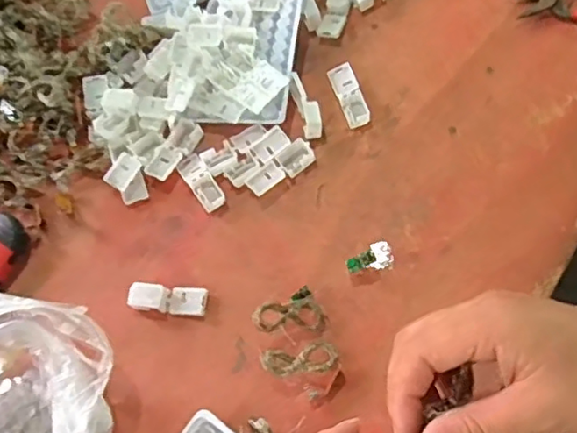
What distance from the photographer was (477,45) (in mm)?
476

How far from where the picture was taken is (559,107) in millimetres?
436

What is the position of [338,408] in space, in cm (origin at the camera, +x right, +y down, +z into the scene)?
(3.3, 12.4, 37.3)

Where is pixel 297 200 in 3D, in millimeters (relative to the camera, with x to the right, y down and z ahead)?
(8, -11, 450)

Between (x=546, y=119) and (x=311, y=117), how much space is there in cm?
17.6

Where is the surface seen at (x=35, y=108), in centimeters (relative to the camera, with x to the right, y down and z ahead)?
(-20.1, -8.5, 50.8)

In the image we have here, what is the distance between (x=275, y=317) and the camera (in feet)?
1.25

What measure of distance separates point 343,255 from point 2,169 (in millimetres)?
285

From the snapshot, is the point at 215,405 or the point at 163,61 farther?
the point at 163,61

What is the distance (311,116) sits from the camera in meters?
0.46

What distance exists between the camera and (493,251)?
1.304 ft

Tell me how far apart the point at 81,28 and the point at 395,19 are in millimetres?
280

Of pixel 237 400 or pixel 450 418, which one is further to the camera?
pixel 237 400

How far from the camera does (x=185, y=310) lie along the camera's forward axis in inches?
16.70

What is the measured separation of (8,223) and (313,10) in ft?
0.97

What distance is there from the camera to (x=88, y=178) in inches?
19.52

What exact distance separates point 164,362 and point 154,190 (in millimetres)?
138

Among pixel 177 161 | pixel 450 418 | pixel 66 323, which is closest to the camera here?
pixel 450 418

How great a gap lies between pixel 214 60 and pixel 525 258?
0.28m

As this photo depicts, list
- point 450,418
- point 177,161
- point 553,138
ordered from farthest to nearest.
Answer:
point 177,161 > point 553,138 > point 450,418

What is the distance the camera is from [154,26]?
0.54 metres

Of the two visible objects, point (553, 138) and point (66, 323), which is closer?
point (66, 323)

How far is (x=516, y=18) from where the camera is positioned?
47.6 cm
